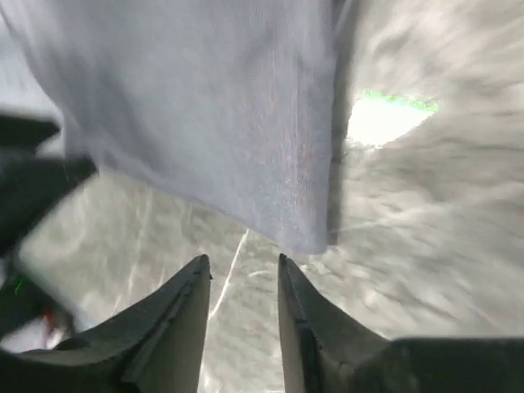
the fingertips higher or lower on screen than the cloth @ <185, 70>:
lower
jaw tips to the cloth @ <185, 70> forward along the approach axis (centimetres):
9.8
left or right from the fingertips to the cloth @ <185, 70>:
left
